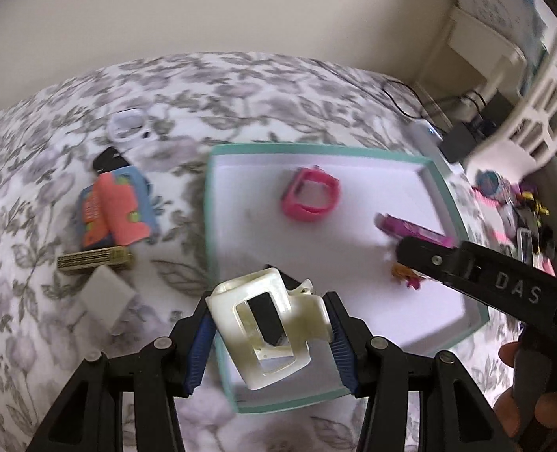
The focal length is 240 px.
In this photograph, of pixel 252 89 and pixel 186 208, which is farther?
pixel 252 89

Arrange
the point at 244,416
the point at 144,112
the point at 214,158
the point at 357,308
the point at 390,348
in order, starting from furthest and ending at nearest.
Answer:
1. the point at 144,112
2. the point at 214,158
3. the point at 357,308
4. the point at 244,416
5. the point at 390,348

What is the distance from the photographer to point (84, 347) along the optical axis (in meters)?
0.142

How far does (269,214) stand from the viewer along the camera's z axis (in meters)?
0.231

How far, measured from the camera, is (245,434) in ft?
0.456

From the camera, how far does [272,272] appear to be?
0.105 m

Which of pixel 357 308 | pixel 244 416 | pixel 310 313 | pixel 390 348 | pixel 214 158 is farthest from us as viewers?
pixel 214 158

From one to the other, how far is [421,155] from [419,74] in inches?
14.60

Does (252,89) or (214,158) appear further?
(252,89)

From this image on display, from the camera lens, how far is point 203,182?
23.7cm

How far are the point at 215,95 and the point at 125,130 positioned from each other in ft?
0.449

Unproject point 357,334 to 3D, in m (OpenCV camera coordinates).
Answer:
(0.031, 0.042, 0.084)

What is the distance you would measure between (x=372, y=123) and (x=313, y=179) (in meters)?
0.183

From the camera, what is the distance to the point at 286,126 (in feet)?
0.969

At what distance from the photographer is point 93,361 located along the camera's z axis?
0.057 m

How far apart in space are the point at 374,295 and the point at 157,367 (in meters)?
0.201

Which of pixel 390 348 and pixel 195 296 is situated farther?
pixel 195 296

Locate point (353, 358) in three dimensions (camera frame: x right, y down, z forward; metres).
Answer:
(0.027, 0.046, 0.073)

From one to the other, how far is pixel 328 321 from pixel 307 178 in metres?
0.180

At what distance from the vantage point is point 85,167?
0.723 ft

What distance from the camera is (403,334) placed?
19.8 cm

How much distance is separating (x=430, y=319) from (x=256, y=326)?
8.35 inches

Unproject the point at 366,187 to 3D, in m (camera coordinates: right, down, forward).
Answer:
(0.103, -0.046, 0.270)
